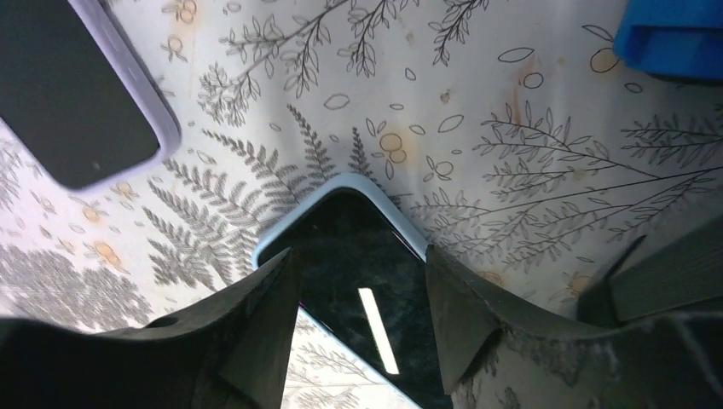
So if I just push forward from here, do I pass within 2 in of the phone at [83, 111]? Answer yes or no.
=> No.
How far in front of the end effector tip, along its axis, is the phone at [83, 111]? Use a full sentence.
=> Projected onto the approach axis, the distance from the fingertips to the phone at [83, 111] comes to 49 mm.
